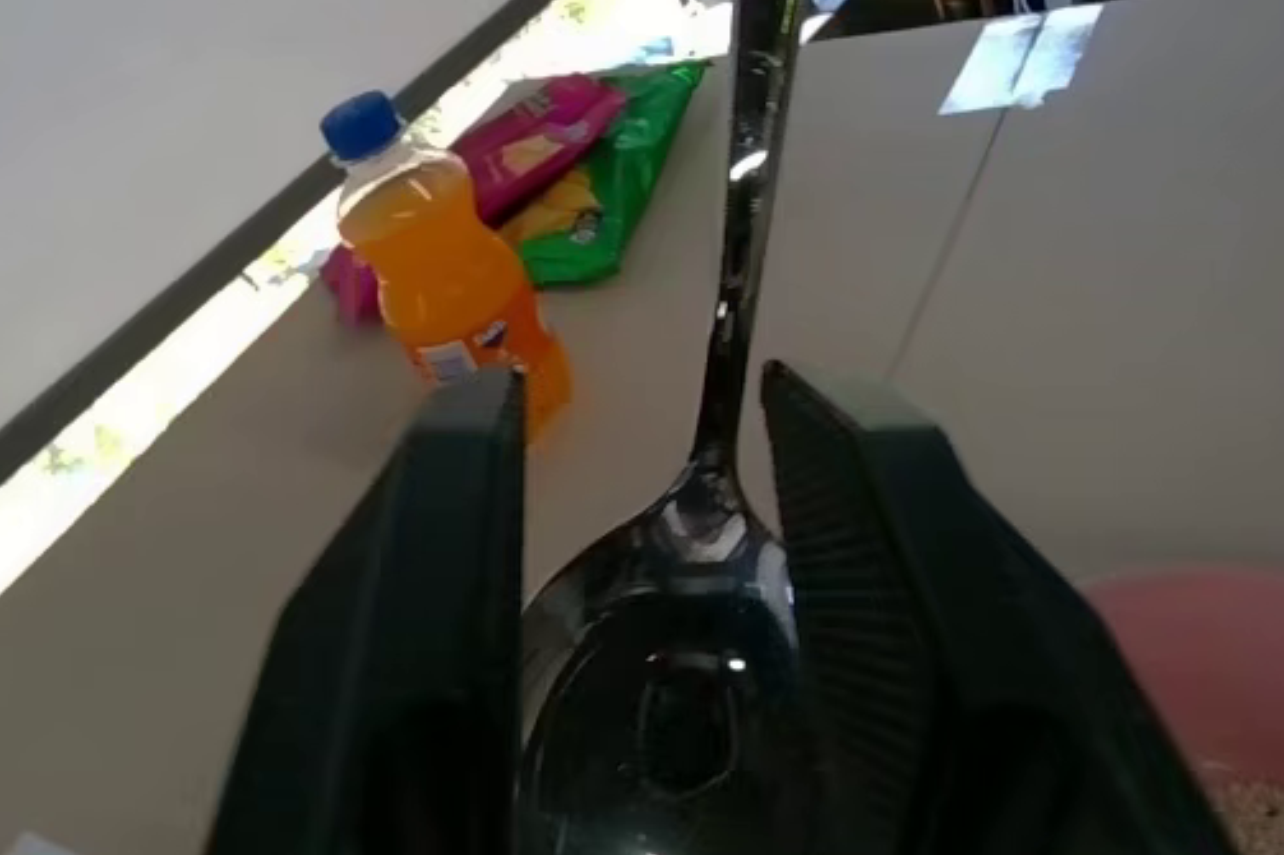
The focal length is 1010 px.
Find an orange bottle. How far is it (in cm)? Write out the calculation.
Location: (455, 294)
Edges: (382, 304), (498, 235)
Size in the image = sqrt((498 - 382)^2 + (304 - 235)^2) = 135 px
True size ≈ 5.5 cm
Distance = focal length * true size / size in the image = 1010 * 5.5 / 135 = 41.1 cm
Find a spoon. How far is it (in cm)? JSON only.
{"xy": [664, 787], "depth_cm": 10.8}
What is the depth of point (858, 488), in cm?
7.5
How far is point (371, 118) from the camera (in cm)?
37.6
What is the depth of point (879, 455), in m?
0.077
